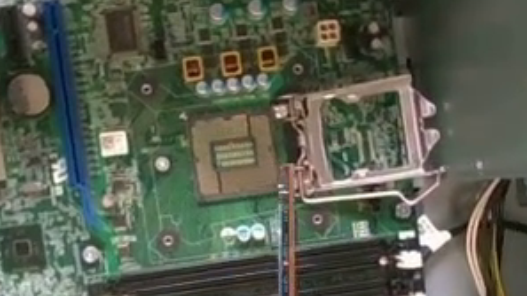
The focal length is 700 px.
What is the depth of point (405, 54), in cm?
35.6
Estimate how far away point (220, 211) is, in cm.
34.9
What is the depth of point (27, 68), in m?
0.338
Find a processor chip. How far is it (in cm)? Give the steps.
Location: (233, 148)
Opposite edges: (229, 115), (239, 196)
Size in pixels = sqrt((239 - 229)^2 + (196 - 115)^2) = 82 px
True size ≈ 4.0 cm
Depth = focal length * true size / size in pixels = 700 * 4.0 / 82 = 34.1 cm
